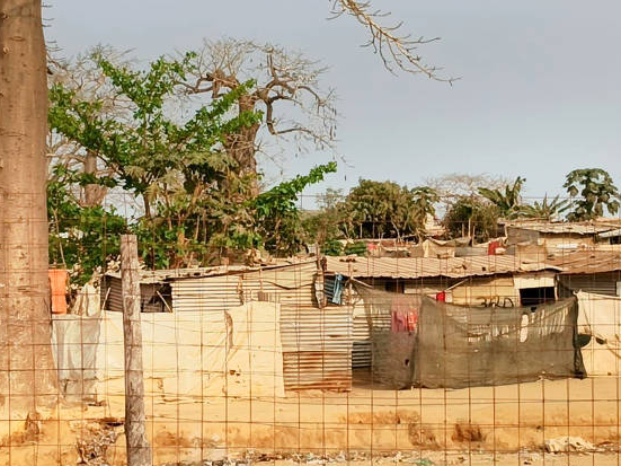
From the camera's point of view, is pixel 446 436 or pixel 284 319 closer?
pixel 446 436

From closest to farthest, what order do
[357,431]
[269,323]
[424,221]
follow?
[357,431] → [269,323] → [424,221]

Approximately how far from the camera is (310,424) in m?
10.4

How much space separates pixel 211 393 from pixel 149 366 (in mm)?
951

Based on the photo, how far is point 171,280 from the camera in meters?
15.2

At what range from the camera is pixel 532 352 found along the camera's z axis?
568 inches

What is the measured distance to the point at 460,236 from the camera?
1527 inches

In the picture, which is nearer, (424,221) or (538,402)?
(538,402)

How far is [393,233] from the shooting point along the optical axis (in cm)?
3935

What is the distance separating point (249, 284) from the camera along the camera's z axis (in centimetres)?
1562

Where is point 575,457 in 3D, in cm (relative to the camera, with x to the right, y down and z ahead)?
(268, 227, 920)

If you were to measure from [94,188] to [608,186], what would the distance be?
23.7 m

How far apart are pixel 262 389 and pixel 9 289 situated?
17.8ft

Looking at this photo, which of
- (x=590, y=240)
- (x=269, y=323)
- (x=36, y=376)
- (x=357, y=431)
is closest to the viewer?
(x=36, y=376)

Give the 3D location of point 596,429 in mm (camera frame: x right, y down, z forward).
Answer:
(3299, 2260, 10474)

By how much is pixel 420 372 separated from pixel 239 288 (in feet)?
11.2

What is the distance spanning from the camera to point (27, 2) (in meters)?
8.39

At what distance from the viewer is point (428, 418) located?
11036mm

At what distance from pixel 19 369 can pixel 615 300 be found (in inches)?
418

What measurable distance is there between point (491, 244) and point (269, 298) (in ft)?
38.9

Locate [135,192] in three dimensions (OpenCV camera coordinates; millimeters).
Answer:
(-3348, -777, 17421)

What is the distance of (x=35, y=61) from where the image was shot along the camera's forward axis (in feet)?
27.7

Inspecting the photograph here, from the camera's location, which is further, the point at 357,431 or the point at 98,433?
the point at 357,431
